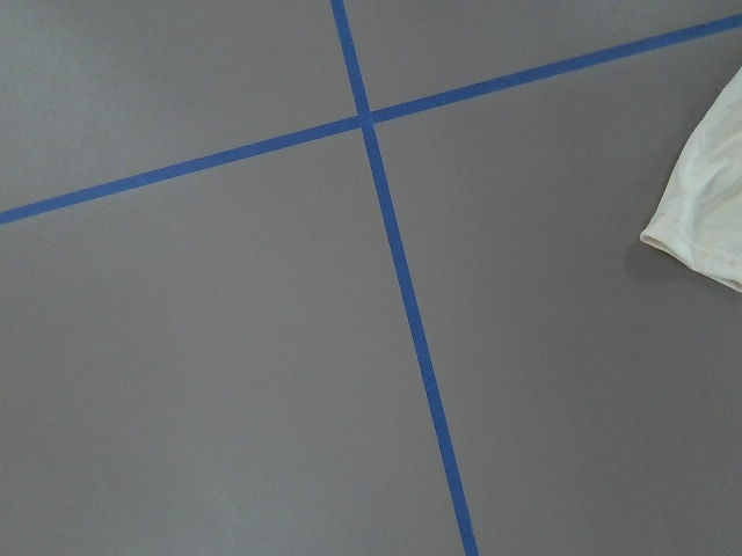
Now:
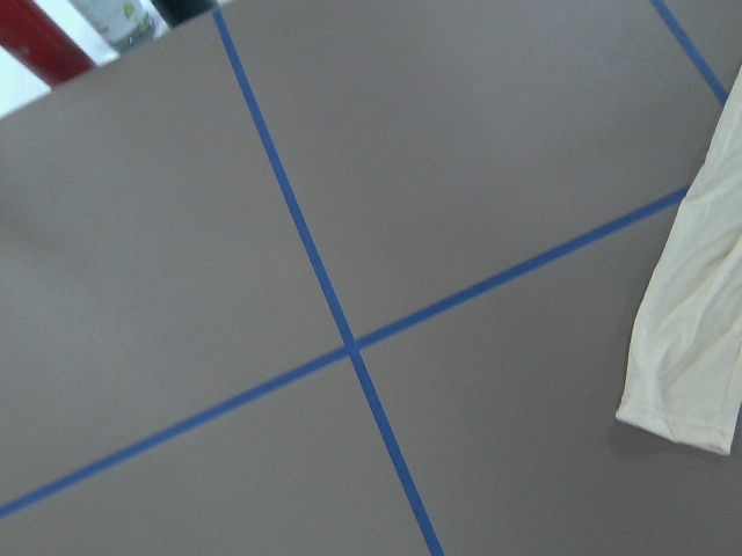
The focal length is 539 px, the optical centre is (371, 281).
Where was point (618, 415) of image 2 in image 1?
[644, 232]
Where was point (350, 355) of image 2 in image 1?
[363, 126]
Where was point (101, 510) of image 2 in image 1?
[65, 250]
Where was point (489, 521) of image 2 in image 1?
[482, 321]
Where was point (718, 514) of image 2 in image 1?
[717, 350]
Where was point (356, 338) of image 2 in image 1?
[372, 110]
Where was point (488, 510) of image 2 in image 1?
[483, 310]
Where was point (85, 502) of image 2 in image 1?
[47, 240]
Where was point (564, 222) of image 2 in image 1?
[636, 16]
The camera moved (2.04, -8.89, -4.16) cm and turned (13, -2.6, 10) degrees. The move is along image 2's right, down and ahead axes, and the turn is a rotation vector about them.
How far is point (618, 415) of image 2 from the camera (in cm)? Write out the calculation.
Match in image 1: (644, 232)
Lens distortion: small
Without the rotation = (644, 232) rotated by (-13, 2.6, -10) degrees = (672, 305)
Parallax in y = 305 - 415 = -110 px
Pixels from centre = 305 - 281 = 24 px
Depth = (focal length · move down - pixels from centre · move ahead) / parallax = (539 · (-8.89) - 24 · (-4.16)) / (-110) = (-4791.71 - (-99.84)) / (-110) = -4691.87 / (-110) = 42.7 cm
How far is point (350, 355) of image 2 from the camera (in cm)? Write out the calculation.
Match in image 1: (363, 126)
Lens distortion: small
Without the rotation = (363, 126) rotated by (-13, 2.6, -10) degrees = (372, 253)
Parallax in y = 253 - 355 = -102 px
Pixels from centre = 253 - 281 = -28 px
Depth = (focal length · move down - pixels from centre · move ahead) / parallax = (539 · (-8.89) - (-28) · (-4.16)) / (-102) = (-4791.71 - 116.48) / (-102) = -4908.19 / (-102) = 48.1 cm
